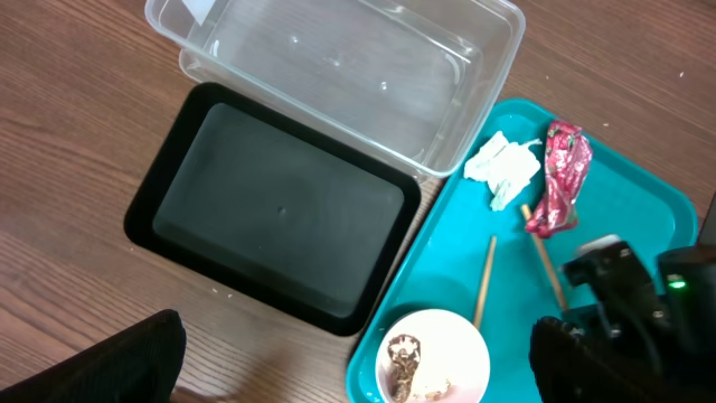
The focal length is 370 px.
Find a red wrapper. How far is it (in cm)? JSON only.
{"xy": [567, 151], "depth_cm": 42.1}
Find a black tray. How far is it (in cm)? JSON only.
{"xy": [266, 206], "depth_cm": 41.3}
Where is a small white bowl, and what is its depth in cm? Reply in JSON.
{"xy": [453, 347], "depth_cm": 39.9}
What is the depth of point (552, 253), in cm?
43.9
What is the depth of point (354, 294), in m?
0.416
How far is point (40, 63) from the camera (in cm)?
40.3
